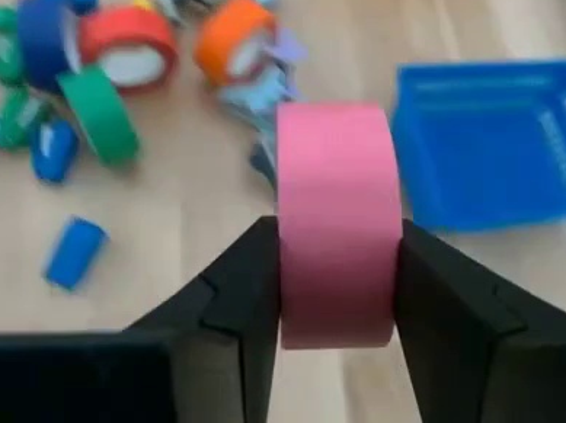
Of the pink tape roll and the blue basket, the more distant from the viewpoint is the blue basket.
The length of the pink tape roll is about 5 cm.
